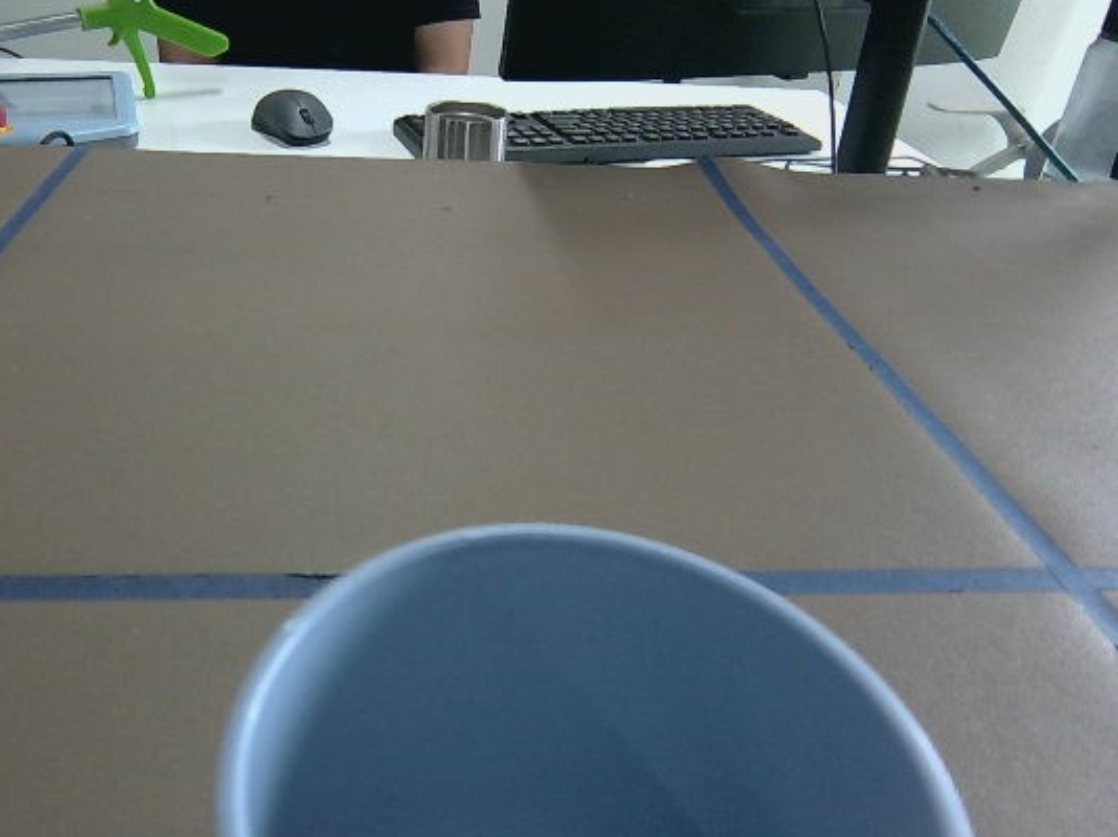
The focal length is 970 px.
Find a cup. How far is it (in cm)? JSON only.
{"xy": [520, 706], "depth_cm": 15.0}
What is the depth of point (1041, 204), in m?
0.626
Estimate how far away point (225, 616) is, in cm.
26.6
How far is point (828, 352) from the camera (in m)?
0.426
